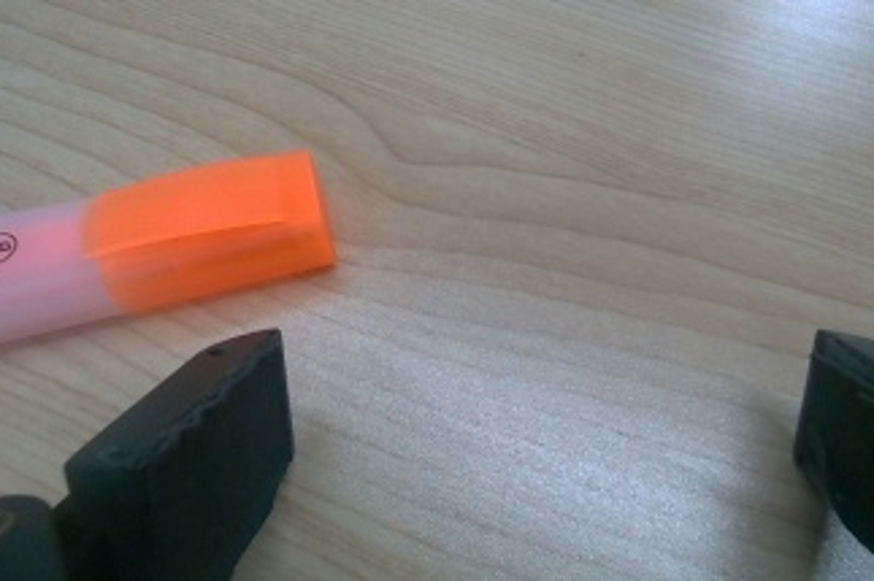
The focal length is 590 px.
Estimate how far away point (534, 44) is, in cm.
15.1
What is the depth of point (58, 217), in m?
0.108
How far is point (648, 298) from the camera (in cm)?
11.6
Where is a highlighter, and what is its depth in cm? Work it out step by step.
Location: (215, 228)
Edge pixels: (101, 195), (129, 313)
Size in the image = √((129 − 101)² + (313 − 195)²) = 121 px
Actual size ≈ 2.3 cm
Depth = focal length × actual size ÷ size in the image = 590 × 2.3 ÷ 121 = 11.2 cm
